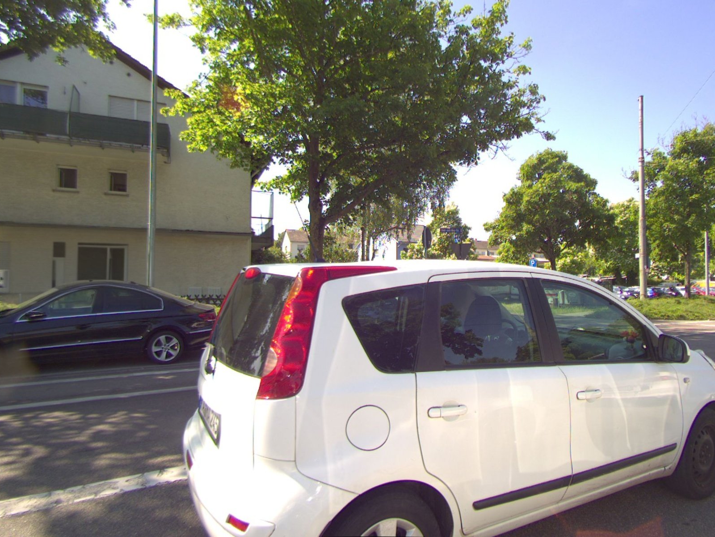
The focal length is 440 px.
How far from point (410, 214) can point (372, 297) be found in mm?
18895

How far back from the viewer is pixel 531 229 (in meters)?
26.8

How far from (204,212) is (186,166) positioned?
1846 mm

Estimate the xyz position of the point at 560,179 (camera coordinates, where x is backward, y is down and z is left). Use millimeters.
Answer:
(-25831, -5072, -12153)

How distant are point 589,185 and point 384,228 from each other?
13501mm

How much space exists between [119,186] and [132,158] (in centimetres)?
292

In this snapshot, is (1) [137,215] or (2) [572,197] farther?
(2) [572,197]

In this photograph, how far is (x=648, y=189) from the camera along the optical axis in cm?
2376

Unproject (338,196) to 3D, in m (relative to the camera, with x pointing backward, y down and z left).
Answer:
(-14.23, -2.21, 0.61)

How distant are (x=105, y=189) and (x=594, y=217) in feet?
89.3

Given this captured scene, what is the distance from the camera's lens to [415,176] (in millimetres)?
13219

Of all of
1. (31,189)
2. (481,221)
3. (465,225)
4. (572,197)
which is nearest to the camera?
(31,189)

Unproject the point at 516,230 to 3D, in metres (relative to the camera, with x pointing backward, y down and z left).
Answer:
(-26.49, -2.21, -9.76)

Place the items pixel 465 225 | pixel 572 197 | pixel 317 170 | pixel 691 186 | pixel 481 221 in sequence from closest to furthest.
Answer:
pixel 317 170 → pixel 691 186 → pixel 572 197 → pixel 481 221 → pixel 465 225

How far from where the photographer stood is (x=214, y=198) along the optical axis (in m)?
18.2

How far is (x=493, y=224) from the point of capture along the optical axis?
94.5 feet

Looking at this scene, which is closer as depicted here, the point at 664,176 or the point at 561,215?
the point at 664,176

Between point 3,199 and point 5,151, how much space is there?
1.62 meters

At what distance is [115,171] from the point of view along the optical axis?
1903 cm

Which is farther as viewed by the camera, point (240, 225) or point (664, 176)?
point (664, 176)

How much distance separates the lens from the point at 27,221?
1504cm

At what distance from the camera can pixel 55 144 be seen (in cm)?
1585

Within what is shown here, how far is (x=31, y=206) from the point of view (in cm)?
1612
